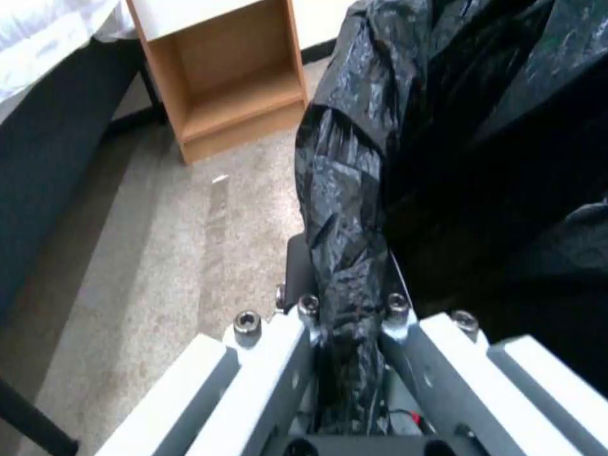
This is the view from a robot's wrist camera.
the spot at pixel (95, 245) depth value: 80.1cm
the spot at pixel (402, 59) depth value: 12.1cm
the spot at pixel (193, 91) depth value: 113.1cm
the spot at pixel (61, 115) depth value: 57.9cm
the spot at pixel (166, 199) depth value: 86.8cm
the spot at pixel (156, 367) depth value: 54.0cm
